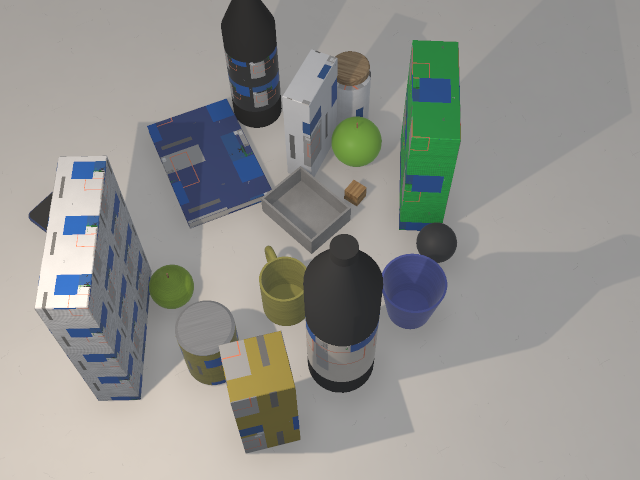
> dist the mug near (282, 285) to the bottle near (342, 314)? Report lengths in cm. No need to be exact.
29 cm
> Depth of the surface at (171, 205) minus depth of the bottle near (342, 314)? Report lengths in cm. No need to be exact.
35 cm
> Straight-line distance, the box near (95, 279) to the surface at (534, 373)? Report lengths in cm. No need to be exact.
58 cm
